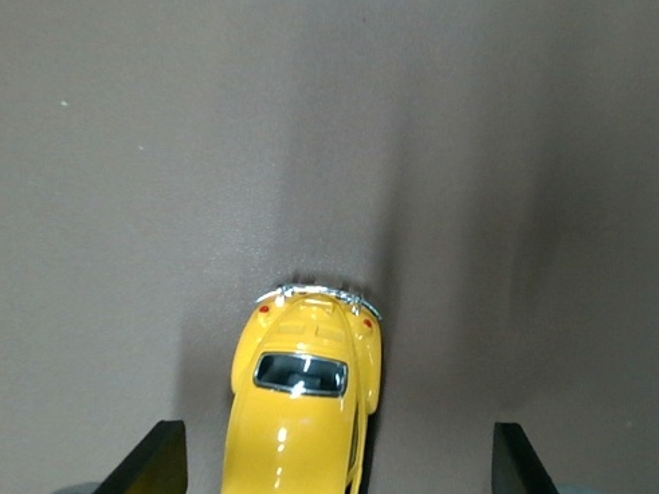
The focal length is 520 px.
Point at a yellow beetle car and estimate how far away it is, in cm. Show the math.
Position in the image: (306, 373)
Opposite edges: (231, 415), (365, 432)
Span in pixels = √((365 - 231)² + (432 - 415)²) = 135 px
Real span ≈ 3.9 cm
Distance from the camera = focal length × real span / span in pixels = 520 × 3.9 / 135 = 15.0 cm
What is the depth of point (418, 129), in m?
0.179
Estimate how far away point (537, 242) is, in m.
0.179
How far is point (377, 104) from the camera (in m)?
0.179
